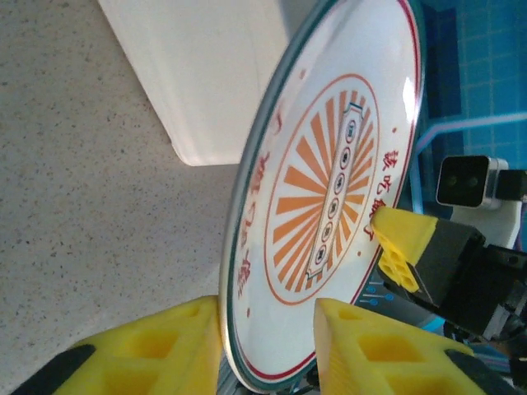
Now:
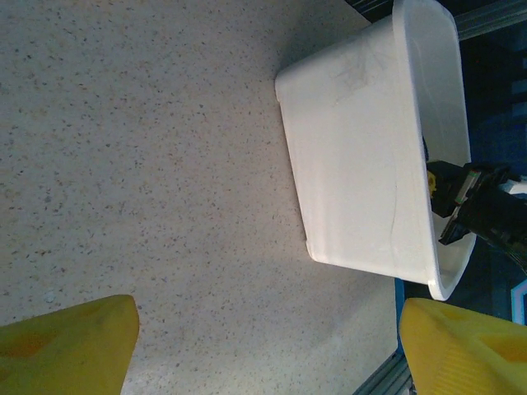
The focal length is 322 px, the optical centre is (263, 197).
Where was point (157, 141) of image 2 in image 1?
out of view
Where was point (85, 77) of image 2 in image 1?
out of view
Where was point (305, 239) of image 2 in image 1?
[170, 142]
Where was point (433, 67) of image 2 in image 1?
out of view
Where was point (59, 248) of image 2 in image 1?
out of view
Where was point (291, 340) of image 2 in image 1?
[180, 263]
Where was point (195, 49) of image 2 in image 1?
out of view
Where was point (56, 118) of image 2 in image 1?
out of view
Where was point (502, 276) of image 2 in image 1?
hidden
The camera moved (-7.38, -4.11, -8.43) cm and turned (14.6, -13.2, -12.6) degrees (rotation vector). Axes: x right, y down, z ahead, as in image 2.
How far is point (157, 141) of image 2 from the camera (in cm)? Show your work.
Match in image 1: out of view, so can't triangulate
Depth ≈ 30.0 cm
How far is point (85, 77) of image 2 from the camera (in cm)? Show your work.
Match in image 1: out of view, so can't triangulate
Depth ≈ 25.5 cm
